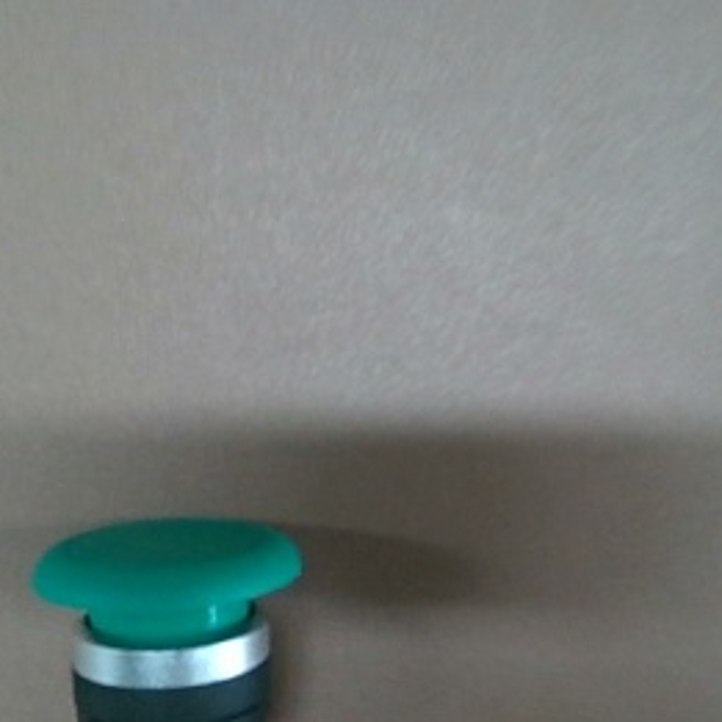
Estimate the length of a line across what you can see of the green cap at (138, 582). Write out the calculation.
Physical size ≈ 3.4 cm
Opposite edges: (34, 582), (291, 582)
Apparent size = 291 - 34 = 257 px
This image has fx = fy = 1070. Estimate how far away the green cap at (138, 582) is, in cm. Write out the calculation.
Distance from the camera = focal length · physical size / apparent size = 1070 · 3.4 / 257 = 14.2 cm
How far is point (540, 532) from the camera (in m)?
0.165
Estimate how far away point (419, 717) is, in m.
0.169
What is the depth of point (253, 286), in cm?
16.6
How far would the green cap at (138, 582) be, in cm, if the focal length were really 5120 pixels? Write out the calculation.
Distance from the camera = focal length · physical size / apparent size = 5120 · 3.4 / 257 = 67.7 cm
